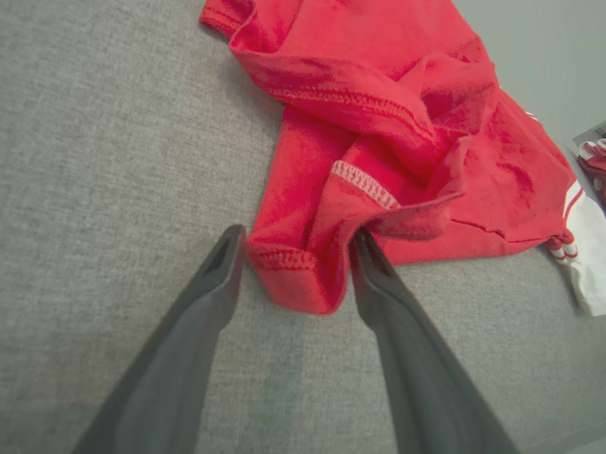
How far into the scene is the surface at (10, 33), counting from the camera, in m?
Roughly 0.09 m.
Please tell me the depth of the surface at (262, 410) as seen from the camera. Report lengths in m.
Roughly 0.11 m.
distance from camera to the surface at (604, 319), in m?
Roughly 0.28 m.
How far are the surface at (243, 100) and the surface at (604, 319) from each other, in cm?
Roughly 36 cm.
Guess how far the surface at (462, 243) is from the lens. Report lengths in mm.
Roughly 170 mm.
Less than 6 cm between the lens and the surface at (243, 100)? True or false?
False.
